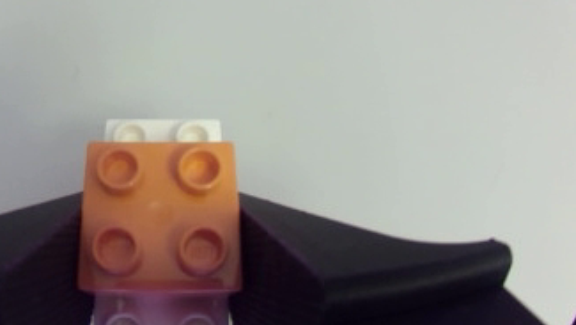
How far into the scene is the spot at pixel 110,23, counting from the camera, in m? Approx. 0.187 metres.
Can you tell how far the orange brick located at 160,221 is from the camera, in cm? Approx. 8.1 centimetres.
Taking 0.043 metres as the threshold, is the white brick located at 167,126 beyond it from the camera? Yes.
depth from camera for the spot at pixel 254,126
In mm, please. Approx. 182 millimetres.
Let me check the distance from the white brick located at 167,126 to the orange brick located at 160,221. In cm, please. Approx. 3.2 centimetres.
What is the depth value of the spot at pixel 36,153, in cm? Approx. 15.5 centimetres.
